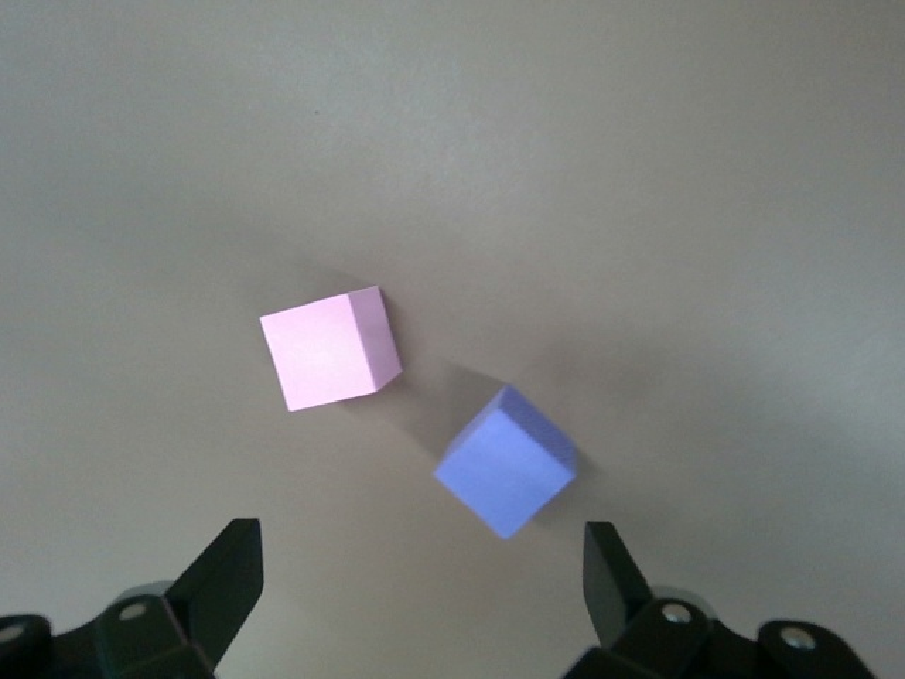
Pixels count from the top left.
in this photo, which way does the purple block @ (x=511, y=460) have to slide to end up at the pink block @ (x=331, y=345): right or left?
Left.
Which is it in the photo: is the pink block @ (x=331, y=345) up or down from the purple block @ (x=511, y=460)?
Up.
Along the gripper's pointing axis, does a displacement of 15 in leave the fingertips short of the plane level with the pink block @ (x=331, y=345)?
Nope.
